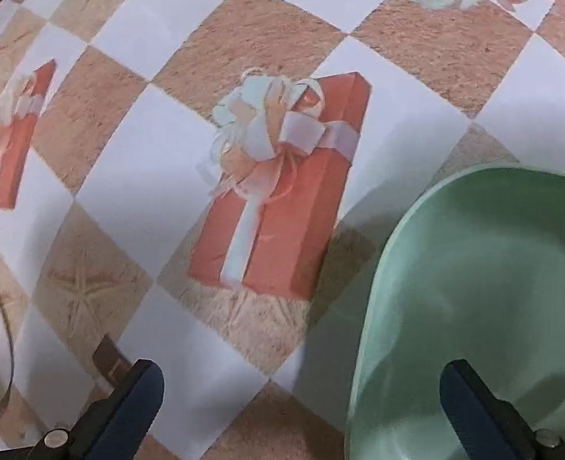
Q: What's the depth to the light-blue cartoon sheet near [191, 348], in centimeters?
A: I can't tell, because I don't see any light-blue cartoon sheet.
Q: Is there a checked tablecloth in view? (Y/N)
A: Y
